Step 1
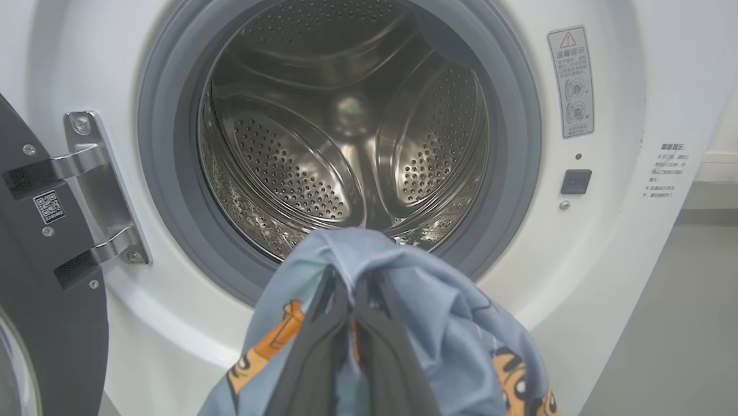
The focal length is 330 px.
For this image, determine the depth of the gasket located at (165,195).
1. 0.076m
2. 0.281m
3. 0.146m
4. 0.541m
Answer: 2.
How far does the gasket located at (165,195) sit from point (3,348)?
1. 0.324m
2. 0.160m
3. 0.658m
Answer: 2.
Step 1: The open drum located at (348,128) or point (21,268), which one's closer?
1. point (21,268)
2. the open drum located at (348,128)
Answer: 1.
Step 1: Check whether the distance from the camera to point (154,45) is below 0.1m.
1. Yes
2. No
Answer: 2.
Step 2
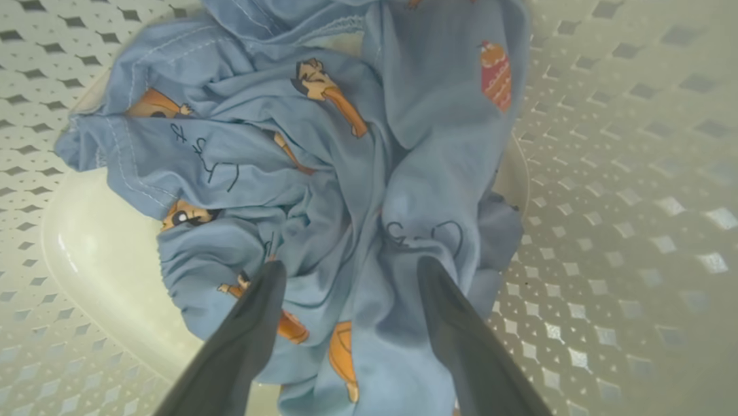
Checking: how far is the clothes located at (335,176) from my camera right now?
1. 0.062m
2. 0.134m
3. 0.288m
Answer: 2.
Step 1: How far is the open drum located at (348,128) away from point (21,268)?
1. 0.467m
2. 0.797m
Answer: 1.
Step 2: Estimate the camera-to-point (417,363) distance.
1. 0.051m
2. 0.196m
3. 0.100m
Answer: 3.
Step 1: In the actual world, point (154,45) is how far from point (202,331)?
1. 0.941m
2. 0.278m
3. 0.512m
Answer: 2.
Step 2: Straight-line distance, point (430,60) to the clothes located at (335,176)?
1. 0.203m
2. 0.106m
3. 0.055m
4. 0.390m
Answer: 3.
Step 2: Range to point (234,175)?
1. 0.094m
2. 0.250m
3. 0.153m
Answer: 3.
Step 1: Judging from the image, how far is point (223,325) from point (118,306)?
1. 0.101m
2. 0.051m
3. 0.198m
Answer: 1.
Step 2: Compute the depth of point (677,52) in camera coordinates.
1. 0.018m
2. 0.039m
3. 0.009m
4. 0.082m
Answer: 4.
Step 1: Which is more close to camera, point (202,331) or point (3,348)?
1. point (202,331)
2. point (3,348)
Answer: 2.
